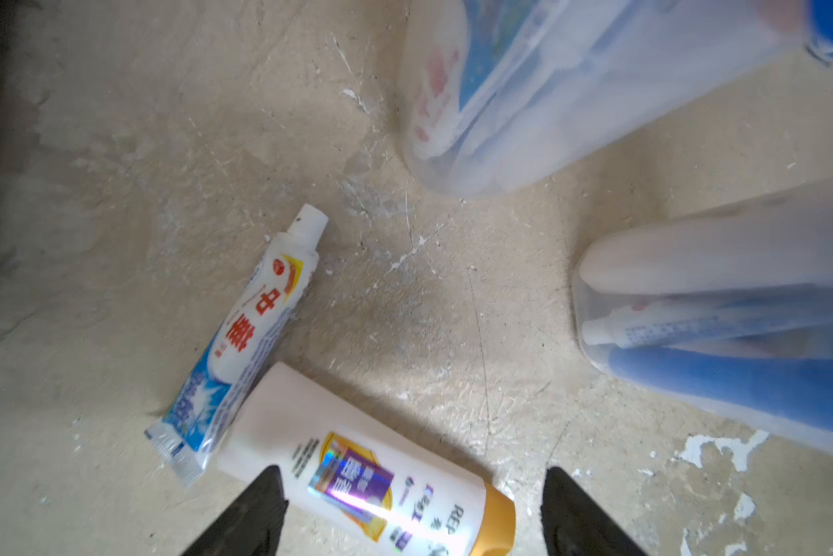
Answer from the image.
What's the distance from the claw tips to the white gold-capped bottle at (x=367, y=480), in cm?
3.8cm
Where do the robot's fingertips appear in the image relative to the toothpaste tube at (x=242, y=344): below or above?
below
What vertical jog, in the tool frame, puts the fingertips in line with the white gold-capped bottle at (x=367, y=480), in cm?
down by 2.6cm
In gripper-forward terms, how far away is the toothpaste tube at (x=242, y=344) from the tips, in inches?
1.5in
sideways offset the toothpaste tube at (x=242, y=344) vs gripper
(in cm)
left by 6.2cm
